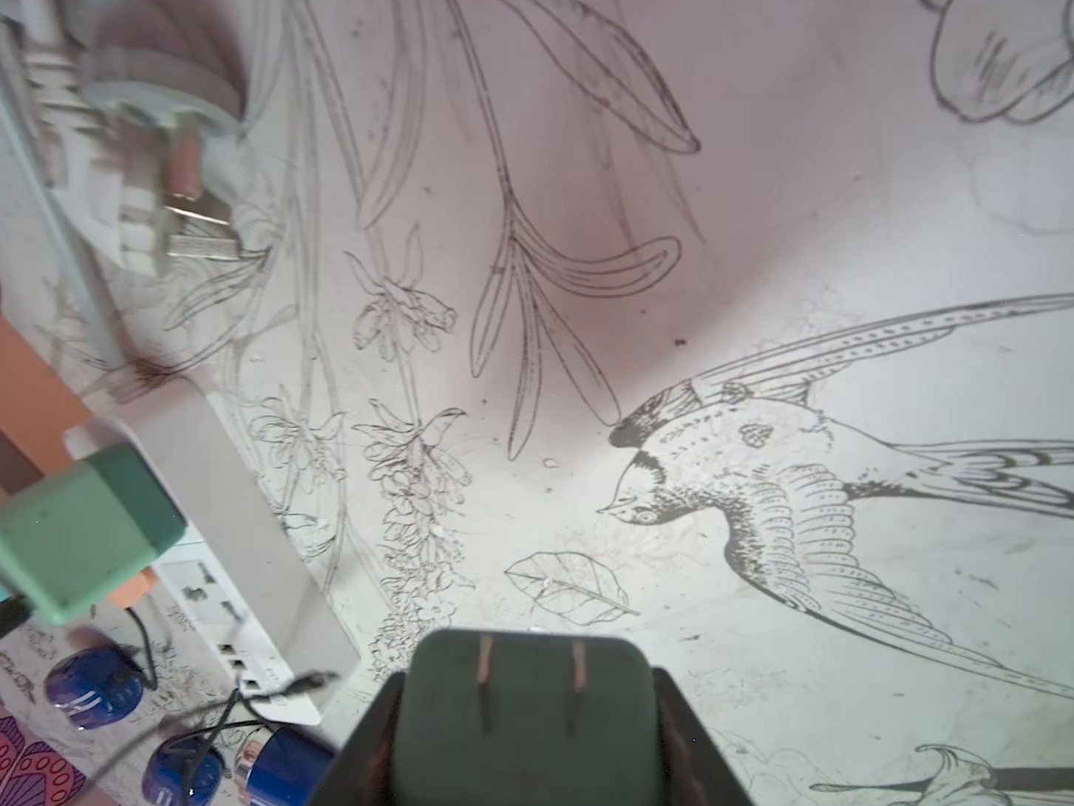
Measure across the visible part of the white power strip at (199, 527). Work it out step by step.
Actual size ≈ 12.8 cm
Endpoints: (125, 404), (292, 679)
Apparent size = √((292 − 125)² + (679 − 404)²) = 322 px
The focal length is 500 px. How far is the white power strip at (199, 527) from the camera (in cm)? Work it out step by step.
Distance from the camera = focal length × actual size / apparent size = 500 × 12.8 / 322 = 19.9 cm
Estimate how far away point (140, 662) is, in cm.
36.8
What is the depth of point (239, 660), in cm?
23.8
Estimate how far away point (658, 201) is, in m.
0.121
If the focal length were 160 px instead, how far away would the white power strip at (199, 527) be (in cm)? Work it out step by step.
Distance from the camera = focal length × actual size / apparent size = 160 × 12.8 / 322 = 6.4 cm
